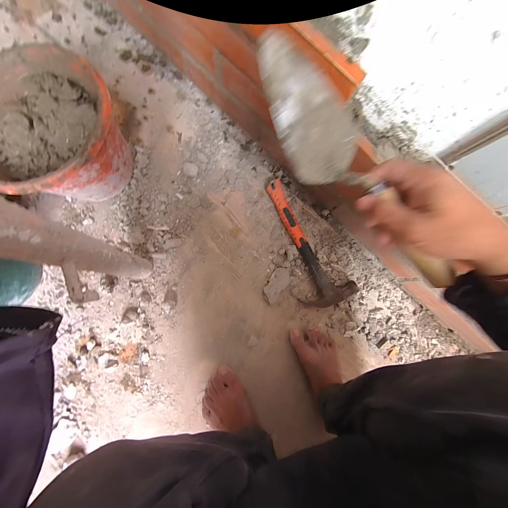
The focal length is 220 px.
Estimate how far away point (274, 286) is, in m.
0.48
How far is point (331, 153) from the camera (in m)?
0.22
